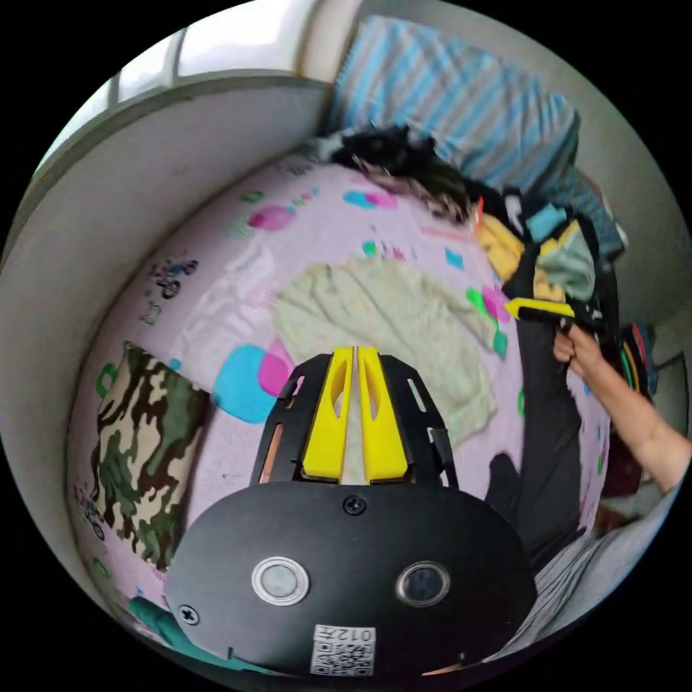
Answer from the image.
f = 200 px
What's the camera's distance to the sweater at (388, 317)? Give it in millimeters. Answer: The sweater at (388, 317) has a depth from the camera of 431 millimeters.
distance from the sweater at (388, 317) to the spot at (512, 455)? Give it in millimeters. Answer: Between the sweater at (388, 317) and the spot at (512, 455), the distance is 469 millimeters.
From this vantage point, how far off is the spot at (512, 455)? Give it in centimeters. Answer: From where the picture was taken, the spot at (512, 455) is about 36.9 centimeters away.
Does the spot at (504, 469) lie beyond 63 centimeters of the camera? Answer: no
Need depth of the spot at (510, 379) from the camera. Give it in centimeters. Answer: The spot at (510, 379) appears at a camera distance of 44.6 centimeters.
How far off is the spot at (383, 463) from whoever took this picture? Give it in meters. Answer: The range from the camera to the spot at (383, 463) is 0.064 meters.
